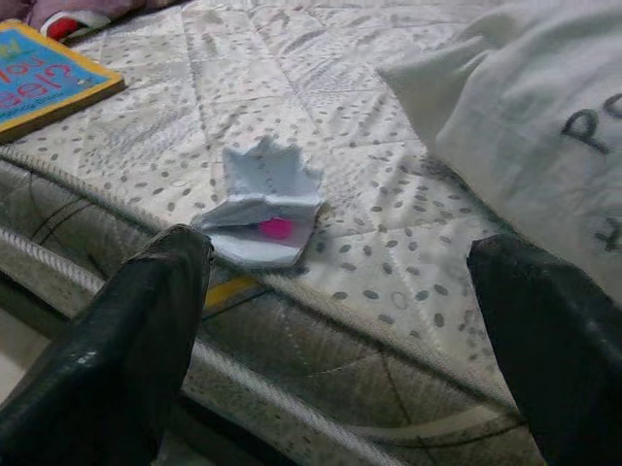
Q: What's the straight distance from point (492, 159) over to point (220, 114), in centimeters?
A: 24.8 cm
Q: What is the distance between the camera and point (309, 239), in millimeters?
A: 254 mm
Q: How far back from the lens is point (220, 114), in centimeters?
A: 37.4 cm
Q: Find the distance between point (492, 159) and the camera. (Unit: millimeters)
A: 243 mm
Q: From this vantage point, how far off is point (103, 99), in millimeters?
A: 392 mm
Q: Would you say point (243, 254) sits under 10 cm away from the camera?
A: nope
